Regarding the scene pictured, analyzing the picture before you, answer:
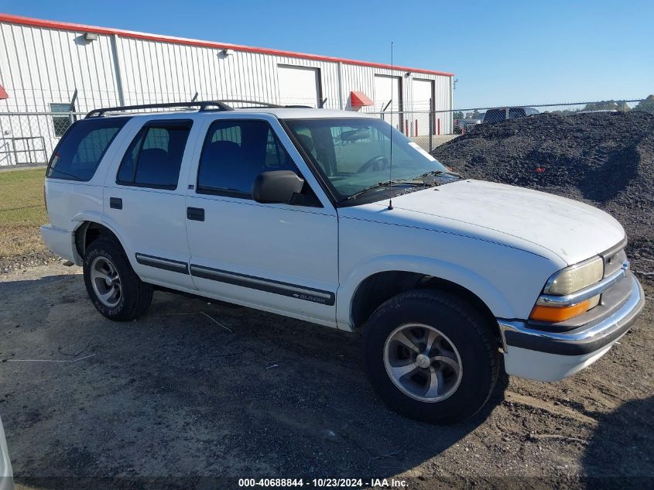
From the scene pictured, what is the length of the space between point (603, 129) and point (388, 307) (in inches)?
517

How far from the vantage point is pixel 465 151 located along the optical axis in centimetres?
1424

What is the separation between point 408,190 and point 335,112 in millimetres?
1216

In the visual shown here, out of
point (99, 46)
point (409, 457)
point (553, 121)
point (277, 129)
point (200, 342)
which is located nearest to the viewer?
point (409, 457)

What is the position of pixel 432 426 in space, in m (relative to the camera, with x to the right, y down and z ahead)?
(0.66, 1.14, 3.27)

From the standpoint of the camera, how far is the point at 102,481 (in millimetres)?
2840

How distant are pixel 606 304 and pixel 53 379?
157 inches

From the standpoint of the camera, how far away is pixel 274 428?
328cm

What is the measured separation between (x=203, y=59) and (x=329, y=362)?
74.1 feet

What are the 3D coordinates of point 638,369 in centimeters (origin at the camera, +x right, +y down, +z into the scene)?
(232, 93, 385)

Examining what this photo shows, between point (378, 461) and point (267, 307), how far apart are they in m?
1.48

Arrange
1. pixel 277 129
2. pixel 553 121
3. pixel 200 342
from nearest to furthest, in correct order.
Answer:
1. pixel 277 129
2. pixel 200 342
3. pixel 553 121

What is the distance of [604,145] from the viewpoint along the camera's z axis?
1238cm

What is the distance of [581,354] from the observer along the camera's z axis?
2.73m

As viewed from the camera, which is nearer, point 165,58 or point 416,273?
point 416,273

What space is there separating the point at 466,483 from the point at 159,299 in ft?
13.5

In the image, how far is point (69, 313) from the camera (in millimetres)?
5500

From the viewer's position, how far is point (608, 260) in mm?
3133

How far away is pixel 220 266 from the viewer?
13.5ft

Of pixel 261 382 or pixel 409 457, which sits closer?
pixel 409 457

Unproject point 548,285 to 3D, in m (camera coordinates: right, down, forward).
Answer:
(1.17, 0.21, 2.73)

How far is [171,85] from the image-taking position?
22.6 metres

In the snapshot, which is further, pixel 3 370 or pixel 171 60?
pixel 171 60
